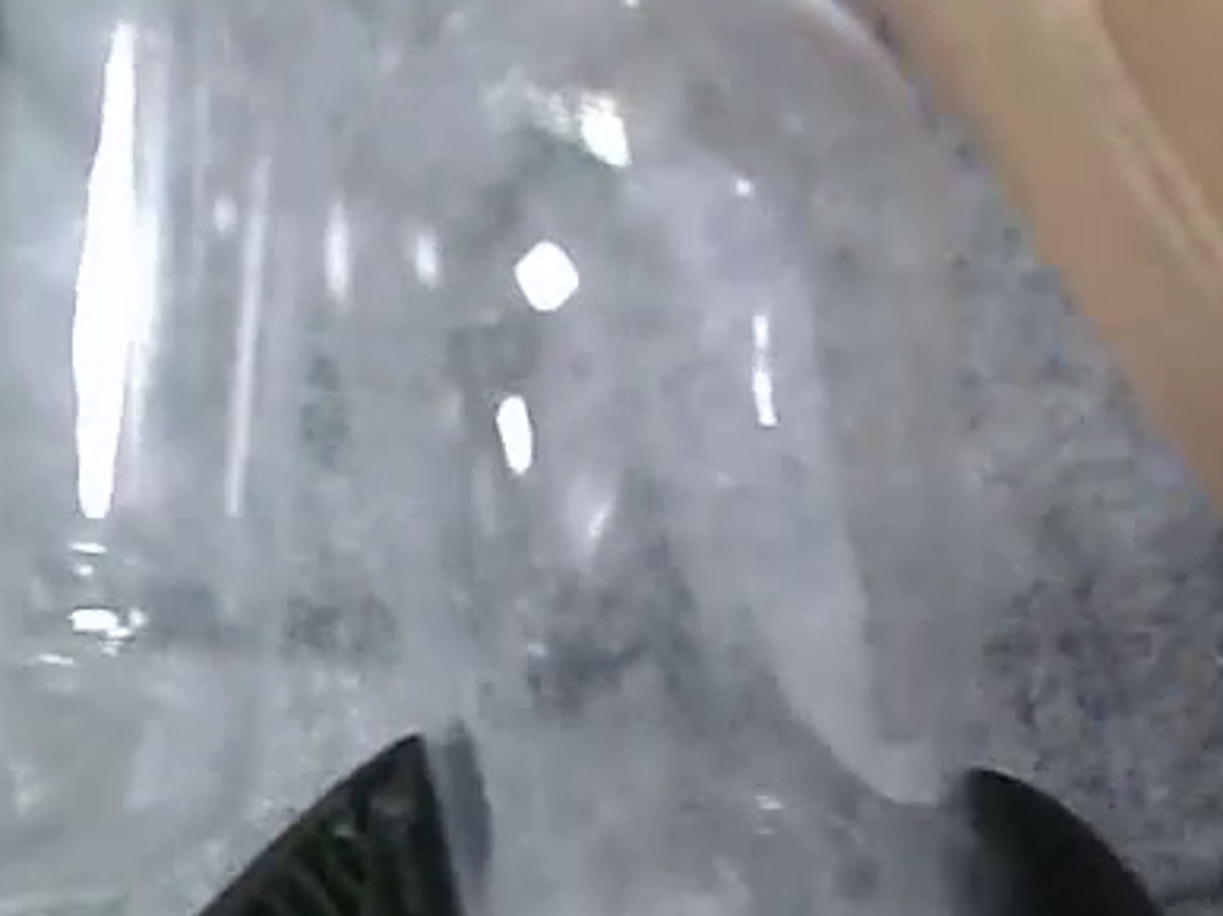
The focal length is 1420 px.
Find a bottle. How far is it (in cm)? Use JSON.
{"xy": [649, 307], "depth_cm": 10.9}
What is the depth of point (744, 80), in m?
0.104
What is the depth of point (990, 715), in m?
0.132
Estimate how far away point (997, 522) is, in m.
0.128
